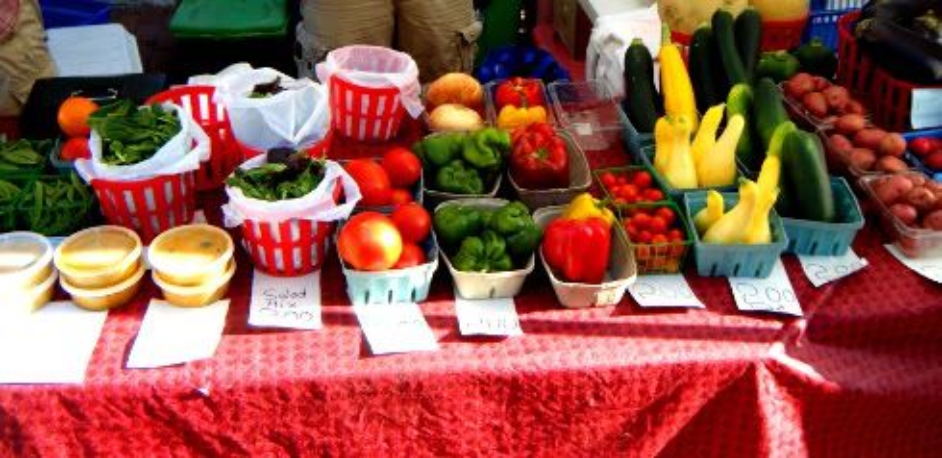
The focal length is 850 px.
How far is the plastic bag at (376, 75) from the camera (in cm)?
240.8
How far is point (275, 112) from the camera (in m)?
2.109
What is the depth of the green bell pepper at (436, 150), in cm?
212.5
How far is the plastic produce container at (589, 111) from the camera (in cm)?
252.9
